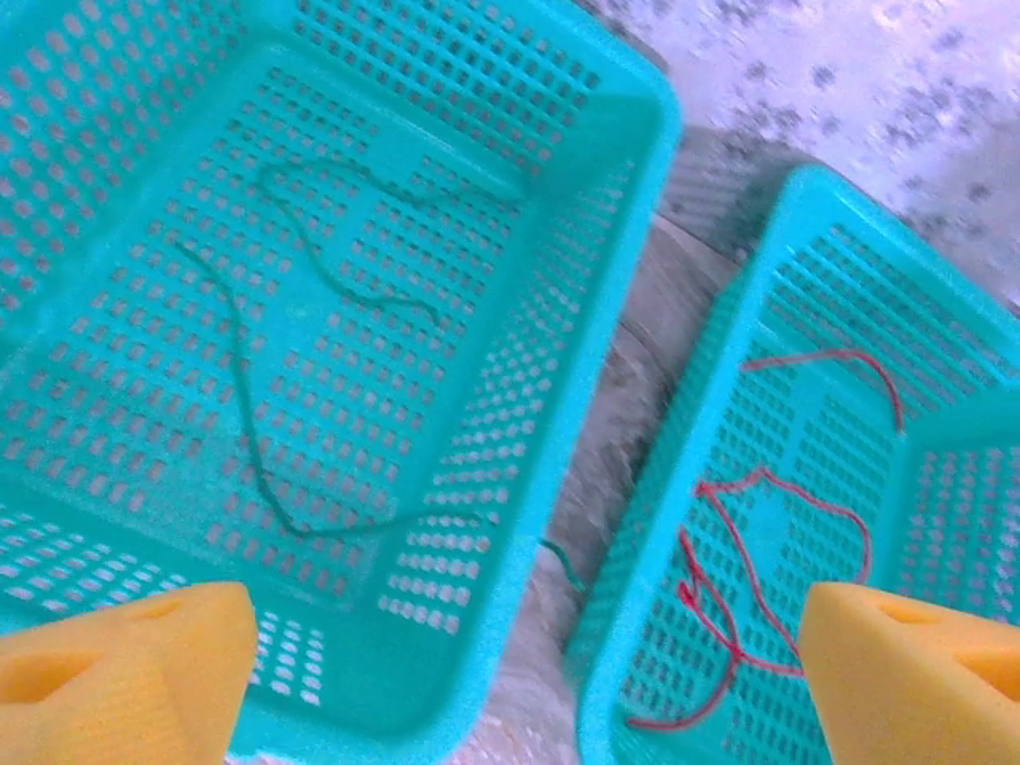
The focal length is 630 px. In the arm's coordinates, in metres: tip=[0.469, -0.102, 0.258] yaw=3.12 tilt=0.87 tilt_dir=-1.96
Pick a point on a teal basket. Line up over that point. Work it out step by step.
Teal basket: pixel (840, 278)
Spot straight below the gripper: (334, 611)
Error right in the image: about 0.292 m
Error up in the image: about 0.204 m
Image right, in the arm's axes = (cos(yaw), sin(yaw)) = (cos(3.12), sin(3.12)) = (-1.000, 0.022)
Image up, in the arm's axes = (-sin(yaw), cos(yaw)) = (-0.022, -1.000)
Move = error right * image right + error up * image up = 0.292 * (-1.000, 0.022) + 0.204 * (-0.022, -1.000) = (-0.296, -0.198) m
Target = tip + move = (0.469, -0.102) + (-0.296, -0.198) = (0.173, -0.300) m
Length of the move = sqrt((-0.296)^2 + (-0.198)^2) = 0.356 m
Lined up before the move (within 0.02 m)? 0.356 >= 0.02, so no
